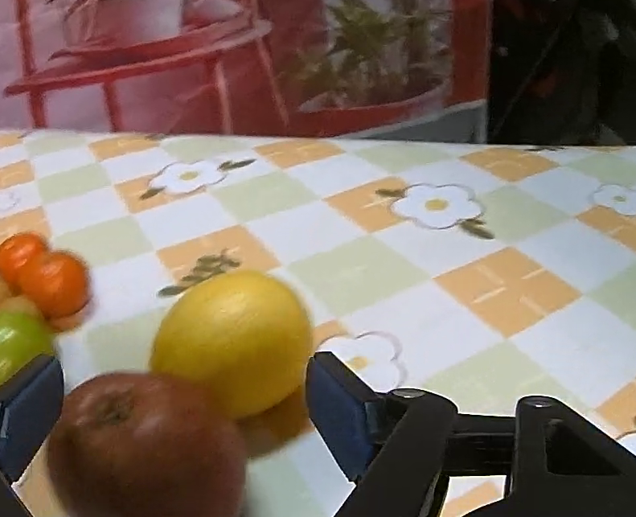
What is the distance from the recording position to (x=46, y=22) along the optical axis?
2.701 ft

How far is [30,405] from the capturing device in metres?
0.105

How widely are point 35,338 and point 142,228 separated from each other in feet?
0.502

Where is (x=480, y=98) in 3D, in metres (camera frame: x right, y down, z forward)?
(0.375, -0.347, 1.284)

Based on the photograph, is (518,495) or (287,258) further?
(287,258)

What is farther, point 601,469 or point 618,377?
point 618,377

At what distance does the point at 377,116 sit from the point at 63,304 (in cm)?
99.0

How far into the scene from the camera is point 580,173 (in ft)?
1.277

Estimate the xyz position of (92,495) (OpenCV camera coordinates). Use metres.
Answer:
(-0.062, 0.069, 0.154)

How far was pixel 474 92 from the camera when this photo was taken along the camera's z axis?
4.156 feet

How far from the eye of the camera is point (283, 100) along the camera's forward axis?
108.2 cm

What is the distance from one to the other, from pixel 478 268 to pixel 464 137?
1.078 meters

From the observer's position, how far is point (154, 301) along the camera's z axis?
0.305 meters

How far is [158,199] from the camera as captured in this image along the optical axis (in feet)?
1.323

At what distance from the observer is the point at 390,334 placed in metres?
0.273

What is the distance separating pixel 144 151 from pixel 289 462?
1.113ft

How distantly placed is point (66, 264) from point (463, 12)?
1.098 meters

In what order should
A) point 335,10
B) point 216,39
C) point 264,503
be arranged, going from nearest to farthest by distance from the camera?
point 264,503 < point 216,39 < point 335,10

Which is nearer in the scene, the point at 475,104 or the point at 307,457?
the point at 307,457

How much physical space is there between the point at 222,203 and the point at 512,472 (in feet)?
1.105

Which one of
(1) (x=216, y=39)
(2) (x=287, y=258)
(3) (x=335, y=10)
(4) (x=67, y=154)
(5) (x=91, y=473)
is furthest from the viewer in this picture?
(3) (x=335, y=10)

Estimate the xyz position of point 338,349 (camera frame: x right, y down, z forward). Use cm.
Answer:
(1.0, 4.0, 26.8)

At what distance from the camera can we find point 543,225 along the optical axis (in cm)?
33.8
